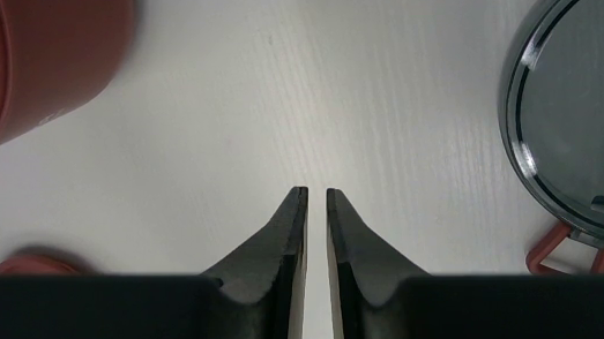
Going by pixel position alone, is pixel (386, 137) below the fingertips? No.
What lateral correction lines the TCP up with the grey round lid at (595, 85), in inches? Should be 4.8in right.
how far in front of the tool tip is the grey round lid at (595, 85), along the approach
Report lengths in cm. 6.4cm.
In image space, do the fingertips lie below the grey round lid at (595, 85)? Yes.
